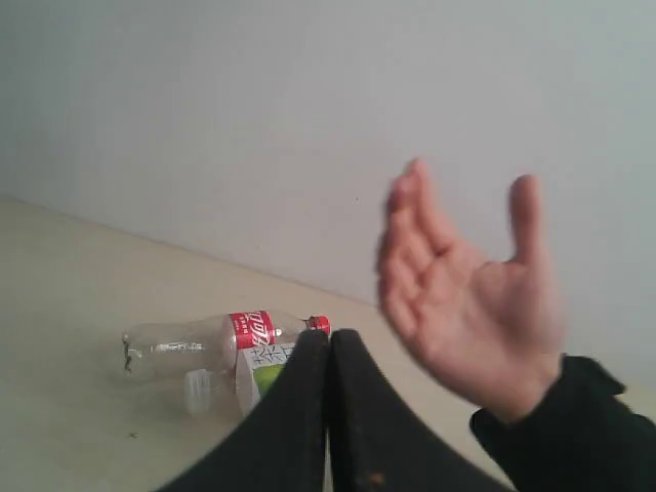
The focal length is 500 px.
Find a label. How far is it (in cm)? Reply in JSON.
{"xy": [253, 327], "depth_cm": 57.5}
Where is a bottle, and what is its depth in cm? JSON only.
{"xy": [158, 351], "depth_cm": 55.9}
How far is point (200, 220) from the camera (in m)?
0.840
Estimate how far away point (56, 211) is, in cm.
94.0
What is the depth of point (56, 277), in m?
0.728
